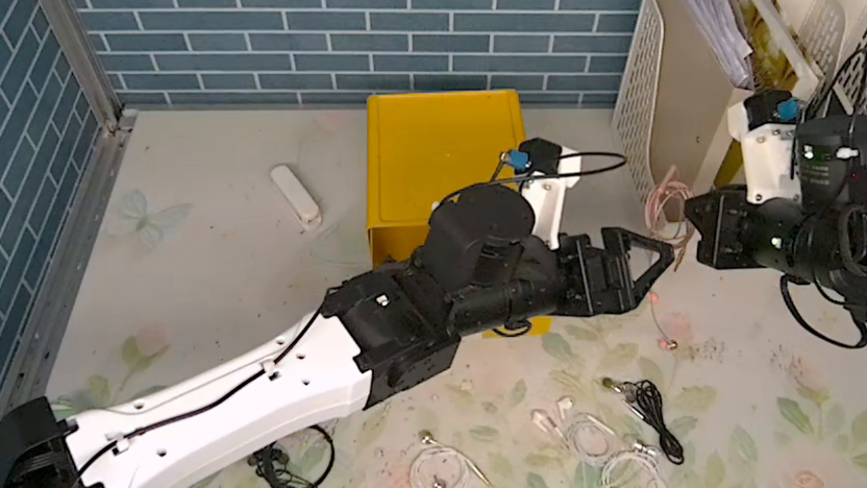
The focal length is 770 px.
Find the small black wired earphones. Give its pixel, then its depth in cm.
(643, 395), 92.2 cm
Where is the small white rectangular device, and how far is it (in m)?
(301, 200), 1.083 m
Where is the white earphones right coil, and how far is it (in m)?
(633, 482), 0.858 m
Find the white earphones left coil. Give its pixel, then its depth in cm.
(437, 471), 86.6 cm
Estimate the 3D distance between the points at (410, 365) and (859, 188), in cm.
32.2
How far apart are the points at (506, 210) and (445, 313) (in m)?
0.085
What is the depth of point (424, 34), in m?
1.156
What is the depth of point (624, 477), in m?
0.859
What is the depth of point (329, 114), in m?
1.243
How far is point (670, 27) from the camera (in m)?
0.964
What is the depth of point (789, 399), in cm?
93.1
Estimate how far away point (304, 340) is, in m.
0.509
